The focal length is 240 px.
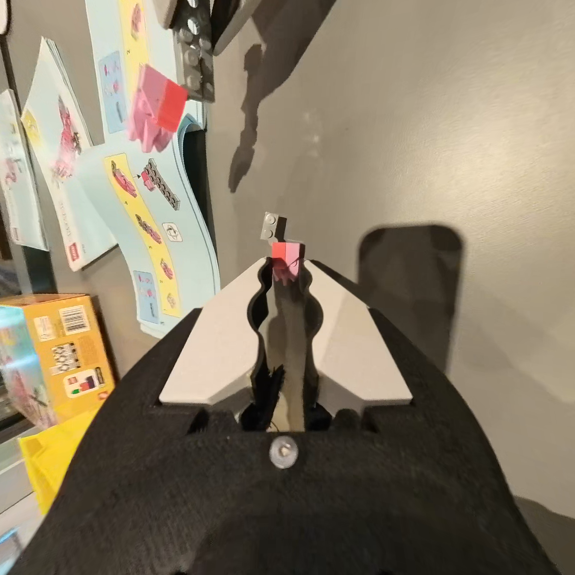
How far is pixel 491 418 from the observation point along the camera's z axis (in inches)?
4.81

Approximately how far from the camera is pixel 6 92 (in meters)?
0.296

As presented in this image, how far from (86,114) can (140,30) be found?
10.8cm

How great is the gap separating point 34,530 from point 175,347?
3595mm

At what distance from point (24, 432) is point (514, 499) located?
392.9cm

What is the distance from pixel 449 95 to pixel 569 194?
0.061m

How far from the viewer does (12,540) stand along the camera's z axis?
79.86 inches

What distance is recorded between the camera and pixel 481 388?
0.121m

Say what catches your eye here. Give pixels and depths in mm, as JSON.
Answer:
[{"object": "yellow bin", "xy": [56, 460], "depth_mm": 213}, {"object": "orange set box", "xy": [71, 342], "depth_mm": 291}, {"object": "grey table", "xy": [404, 155], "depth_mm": 115}, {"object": "small light grey two-stud plate", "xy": [273, 225], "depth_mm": 147}]

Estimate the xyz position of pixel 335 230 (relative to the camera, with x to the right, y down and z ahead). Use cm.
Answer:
(2.8, -3.3, 13.9)

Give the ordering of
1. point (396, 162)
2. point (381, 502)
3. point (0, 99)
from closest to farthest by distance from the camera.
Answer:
1. point (381, 502)
2. point (396, 162)
3. point (0, 99)

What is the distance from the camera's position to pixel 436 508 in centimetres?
4.3

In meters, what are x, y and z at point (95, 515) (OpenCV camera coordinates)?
(-0.033, 0.040, 0.042)

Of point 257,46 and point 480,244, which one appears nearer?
point 480,244

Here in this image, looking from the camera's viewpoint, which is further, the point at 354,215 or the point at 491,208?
the point at 354,215

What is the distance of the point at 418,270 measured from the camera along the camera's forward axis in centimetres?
12.3

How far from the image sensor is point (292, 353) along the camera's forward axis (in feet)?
0.575

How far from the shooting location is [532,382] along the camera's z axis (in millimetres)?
111
